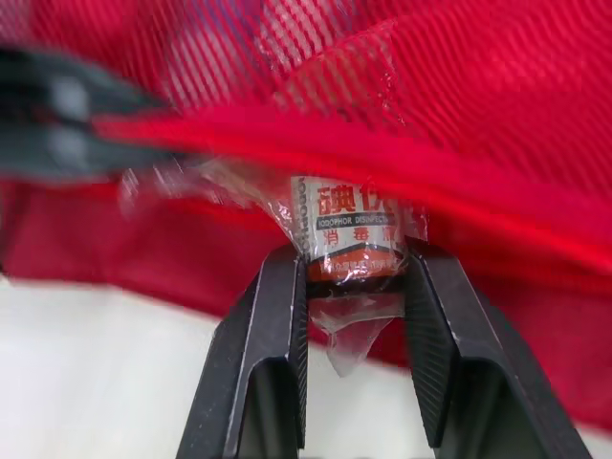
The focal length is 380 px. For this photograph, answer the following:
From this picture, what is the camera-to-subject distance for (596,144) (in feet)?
0.298

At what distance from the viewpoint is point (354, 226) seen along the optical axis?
0.272ft

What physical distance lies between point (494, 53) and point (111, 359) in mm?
163

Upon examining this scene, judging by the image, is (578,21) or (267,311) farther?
(578,21)

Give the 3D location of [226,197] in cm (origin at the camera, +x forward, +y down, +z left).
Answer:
(10.6, -0.9, 2.3)

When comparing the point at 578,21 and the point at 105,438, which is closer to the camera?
the point at 578,21

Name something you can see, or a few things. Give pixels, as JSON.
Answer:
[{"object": "small clear-wrapped packet", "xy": [350, 225]}]

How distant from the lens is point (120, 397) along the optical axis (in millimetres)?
135

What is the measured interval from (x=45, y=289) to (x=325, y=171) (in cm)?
13.6

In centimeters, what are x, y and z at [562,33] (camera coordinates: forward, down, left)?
(10.0, -5.2, -6.8)

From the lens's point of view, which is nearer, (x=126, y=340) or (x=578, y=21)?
(x=578, y=21)

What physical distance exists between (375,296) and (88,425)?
123 mm

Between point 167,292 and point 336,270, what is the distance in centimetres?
8.0

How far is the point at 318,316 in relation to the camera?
88 millimetres

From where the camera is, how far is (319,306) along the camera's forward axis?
0.086 m

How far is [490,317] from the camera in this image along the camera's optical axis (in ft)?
0.209

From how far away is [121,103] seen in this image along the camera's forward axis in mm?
93

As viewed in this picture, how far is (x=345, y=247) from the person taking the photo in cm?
8.3
